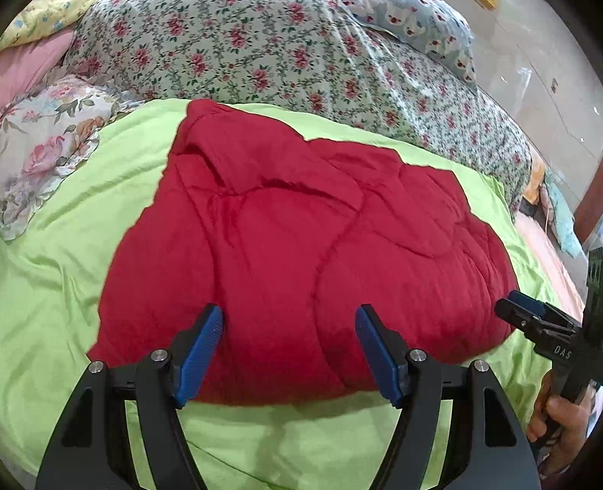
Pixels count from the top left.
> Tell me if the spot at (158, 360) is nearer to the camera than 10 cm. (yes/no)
yes
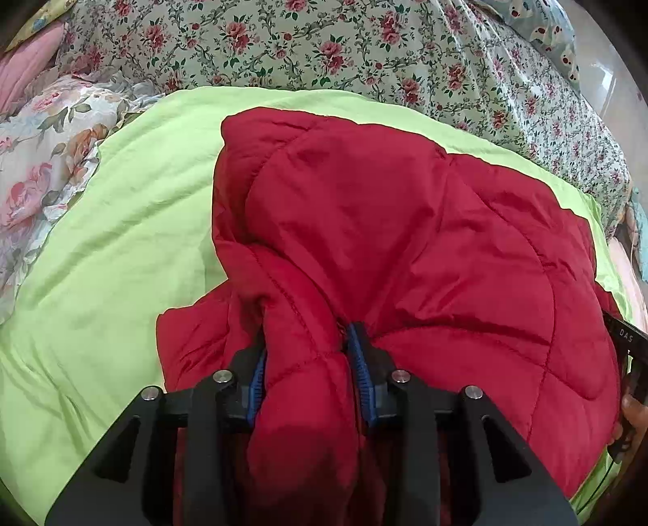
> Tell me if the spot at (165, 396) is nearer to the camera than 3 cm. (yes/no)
no
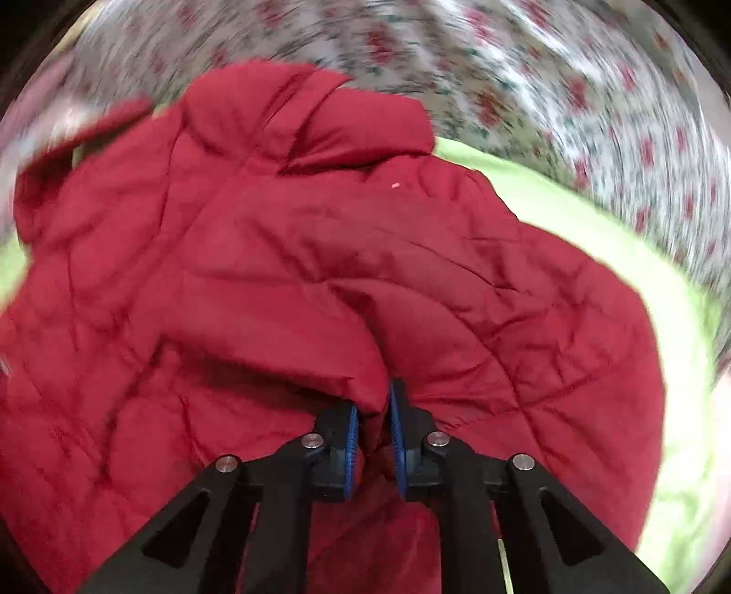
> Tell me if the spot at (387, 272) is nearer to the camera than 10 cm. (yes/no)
no
